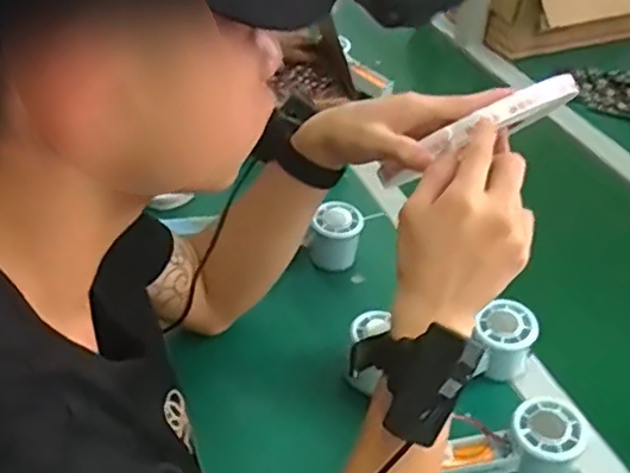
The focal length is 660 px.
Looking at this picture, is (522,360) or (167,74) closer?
(167,74)

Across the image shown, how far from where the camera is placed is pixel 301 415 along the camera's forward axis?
2.009 ft

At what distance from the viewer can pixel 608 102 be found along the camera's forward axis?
3.461 ft

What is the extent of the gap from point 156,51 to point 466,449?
42.0cm

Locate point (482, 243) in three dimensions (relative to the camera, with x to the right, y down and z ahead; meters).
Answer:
(0.103, 0.004, 0.406)

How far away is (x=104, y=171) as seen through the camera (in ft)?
0.975

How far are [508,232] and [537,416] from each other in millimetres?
206

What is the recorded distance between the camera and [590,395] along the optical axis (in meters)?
0.800

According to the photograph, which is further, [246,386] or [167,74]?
[246,386]

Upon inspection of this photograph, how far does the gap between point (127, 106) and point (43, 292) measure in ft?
0.406

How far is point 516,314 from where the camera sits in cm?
61.7

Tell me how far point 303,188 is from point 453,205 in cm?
20.3

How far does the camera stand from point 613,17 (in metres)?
1.146

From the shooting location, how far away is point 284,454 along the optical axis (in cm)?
58.7

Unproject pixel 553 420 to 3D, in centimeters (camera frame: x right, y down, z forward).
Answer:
(19.3, 14.8, 53.4)

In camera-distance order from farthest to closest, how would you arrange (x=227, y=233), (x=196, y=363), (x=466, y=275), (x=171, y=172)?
(x=196, y=363) → (x=227, y=233) → (x=466, y=275) → (x=171, y=172)

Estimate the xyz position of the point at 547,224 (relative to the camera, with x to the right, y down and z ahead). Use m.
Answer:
(0.295, -0.016, 0.838)

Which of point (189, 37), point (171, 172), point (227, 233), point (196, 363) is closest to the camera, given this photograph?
point (189, 37)

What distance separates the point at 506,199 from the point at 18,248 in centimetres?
28.5

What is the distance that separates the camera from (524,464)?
0.546m

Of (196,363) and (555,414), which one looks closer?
(555,414)

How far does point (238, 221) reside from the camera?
0.592 meters

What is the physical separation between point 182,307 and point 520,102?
341mm
